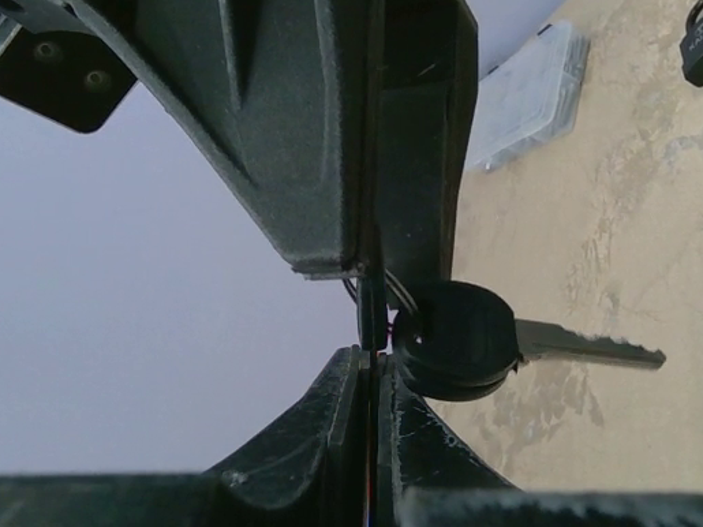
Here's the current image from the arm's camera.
- What is the distance between the camera and point column 137, row 311? (Unit: mm)
- Seen from the camera, point column 137, row 311 lies at a depth of 705 millimeters.
- Hey, which is nearer the camera, point column 201, row 384 or point column 557, row 456?
- The nearer to the camera, of point column 201, row 384 and point column 557, row 456, is point column 557, row 456.
- What's the distance from my viewpoint to point column 508, row 332? (Unit: mm)
- The estimated depth of point column 508, row 332 from the camera is 123 millimeters.
- Depth of point column 459, row 486 from the viewer? (Unit: mm)
- Point column 459, row 486 appears at a camera distance of 69 millimeters.
- Between point column 47, row 437 and point column 631, row 419, which is nearer the lens?
- From the camera's viewpoint, the closer of point column 631, row 419 and point column 47, row 437 is point column 631, row 419.
